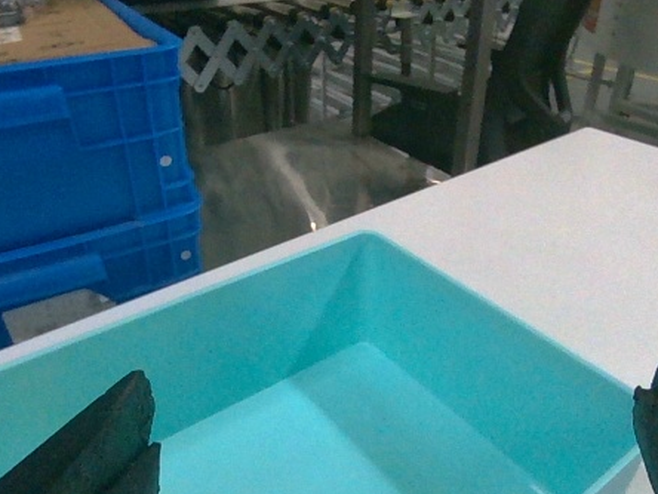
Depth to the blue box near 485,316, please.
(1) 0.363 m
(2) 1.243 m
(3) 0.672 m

1

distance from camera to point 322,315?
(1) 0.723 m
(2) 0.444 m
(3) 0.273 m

2

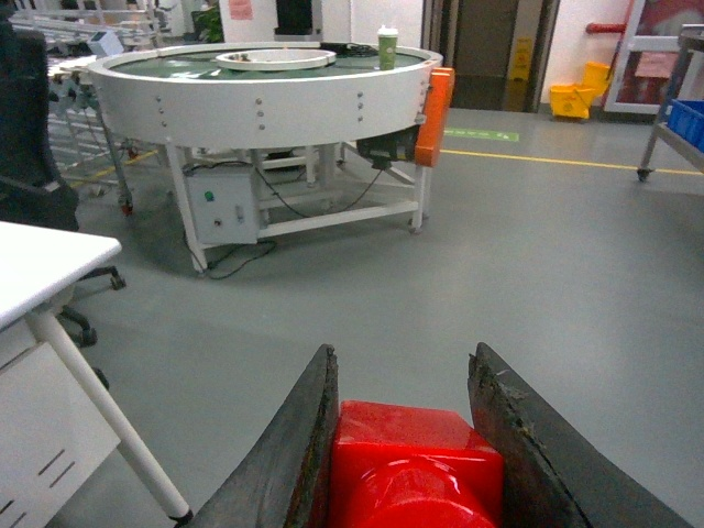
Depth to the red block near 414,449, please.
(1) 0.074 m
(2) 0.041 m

1

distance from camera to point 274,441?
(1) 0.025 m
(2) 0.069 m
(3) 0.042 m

2

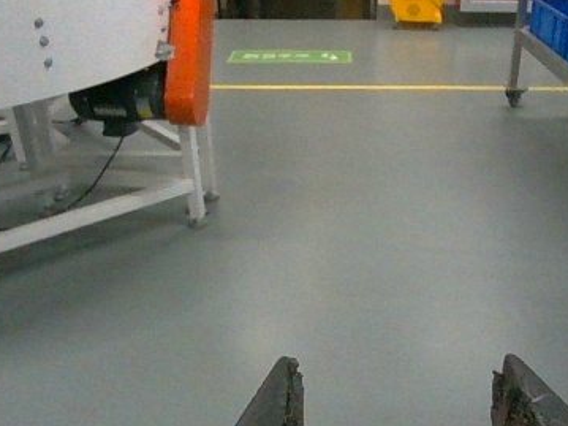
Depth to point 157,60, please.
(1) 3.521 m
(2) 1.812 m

2

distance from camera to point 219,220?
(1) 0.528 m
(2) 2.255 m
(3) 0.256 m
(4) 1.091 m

2

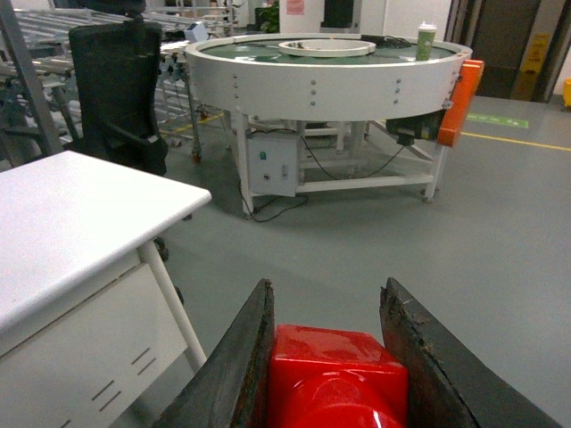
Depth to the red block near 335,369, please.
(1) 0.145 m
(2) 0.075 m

2

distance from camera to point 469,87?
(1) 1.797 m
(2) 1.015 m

1

